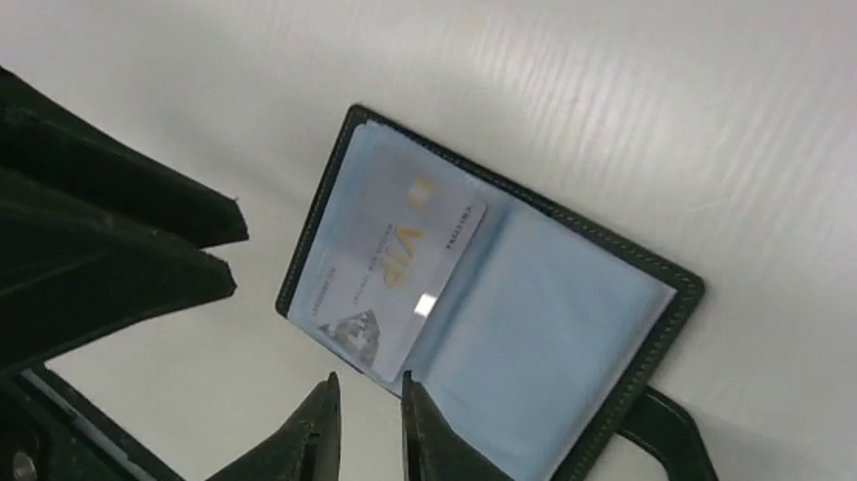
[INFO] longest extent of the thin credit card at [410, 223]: 8.5 cm
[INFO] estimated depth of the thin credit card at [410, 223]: 24.2 cm
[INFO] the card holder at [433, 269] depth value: 24.0 cm
